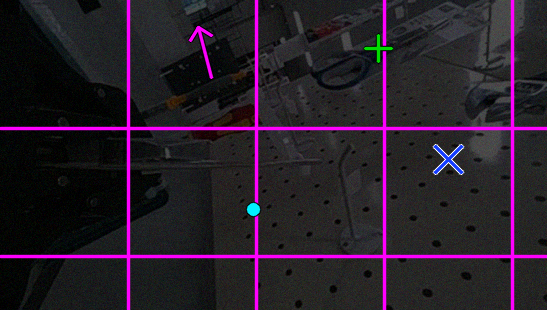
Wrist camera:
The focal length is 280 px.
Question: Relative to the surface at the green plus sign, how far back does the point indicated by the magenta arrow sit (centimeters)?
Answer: 544.1

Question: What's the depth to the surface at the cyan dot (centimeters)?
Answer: 31.6

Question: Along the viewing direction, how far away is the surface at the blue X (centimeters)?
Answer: 27.5

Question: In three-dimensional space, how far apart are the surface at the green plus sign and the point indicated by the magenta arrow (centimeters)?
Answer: 625.3

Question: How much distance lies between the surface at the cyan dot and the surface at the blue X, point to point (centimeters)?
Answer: 20.8

